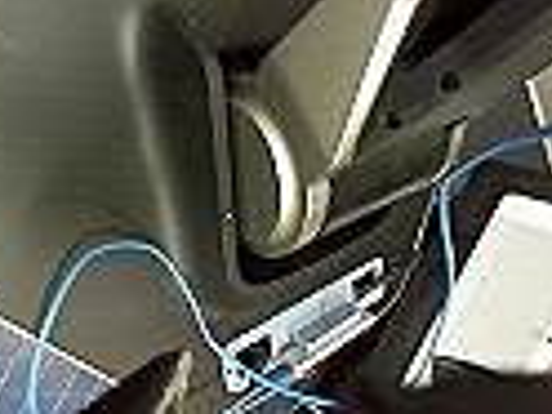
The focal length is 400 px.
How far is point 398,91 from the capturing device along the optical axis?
19.2 cm

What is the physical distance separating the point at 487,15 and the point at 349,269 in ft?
0.97

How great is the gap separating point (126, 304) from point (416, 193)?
34.5 centimetres

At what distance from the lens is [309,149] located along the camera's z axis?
221 millimetres

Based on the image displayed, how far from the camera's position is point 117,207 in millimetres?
253

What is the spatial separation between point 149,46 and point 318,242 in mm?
221

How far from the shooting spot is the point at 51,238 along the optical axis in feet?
0.75

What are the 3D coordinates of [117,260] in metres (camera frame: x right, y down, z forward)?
(-0.106, 0.036, 0.258)

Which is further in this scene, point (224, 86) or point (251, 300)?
point (251, 300)

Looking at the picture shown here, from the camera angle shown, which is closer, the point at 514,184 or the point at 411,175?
the point at 411,175

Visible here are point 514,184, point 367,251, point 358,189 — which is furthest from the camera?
point 514,184

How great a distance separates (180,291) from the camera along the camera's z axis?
0.971 ft

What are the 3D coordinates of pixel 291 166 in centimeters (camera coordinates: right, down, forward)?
(0.9, -2.3, 23.0)

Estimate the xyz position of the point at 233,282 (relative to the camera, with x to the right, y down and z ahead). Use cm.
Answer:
(-3.1, 5.6, 29.2)

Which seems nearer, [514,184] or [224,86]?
[224,86]

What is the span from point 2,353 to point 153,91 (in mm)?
503

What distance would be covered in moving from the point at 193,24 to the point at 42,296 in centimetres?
21.4

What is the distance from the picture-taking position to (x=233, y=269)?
0.948 feet

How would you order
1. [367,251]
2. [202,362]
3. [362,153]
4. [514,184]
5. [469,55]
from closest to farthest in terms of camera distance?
1. [469,55]
2. [362,153]
3. [202,362]
4. [367,251]
5. [514,184]

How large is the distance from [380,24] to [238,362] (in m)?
0.26

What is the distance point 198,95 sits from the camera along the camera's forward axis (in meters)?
0.24

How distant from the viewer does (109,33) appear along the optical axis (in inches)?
8.99

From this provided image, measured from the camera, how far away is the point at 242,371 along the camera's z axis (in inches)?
13.74
